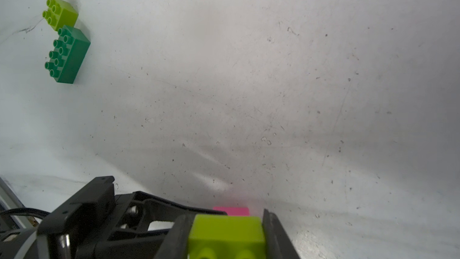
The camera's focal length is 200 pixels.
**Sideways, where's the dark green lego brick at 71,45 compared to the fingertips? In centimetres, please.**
19.7 centimetres left.

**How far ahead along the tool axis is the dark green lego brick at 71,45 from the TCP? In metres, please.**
0.200 metres.

